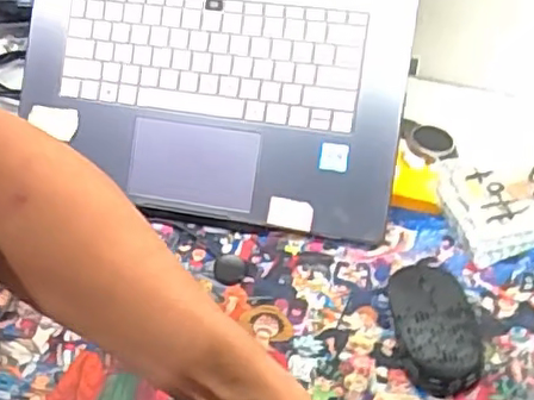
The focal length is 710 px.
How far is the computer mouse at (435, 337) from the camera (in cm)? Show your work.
Edges: (426, 261), (449, 398)
True size ≈ 11.1 cm
Apparent size = sqrt((449 - 426)^2 + (398 - 261)^2) = 139 px
Depth = focal length * true size / apparent size = 710 * 11.1 / 139 = 56.7 cm
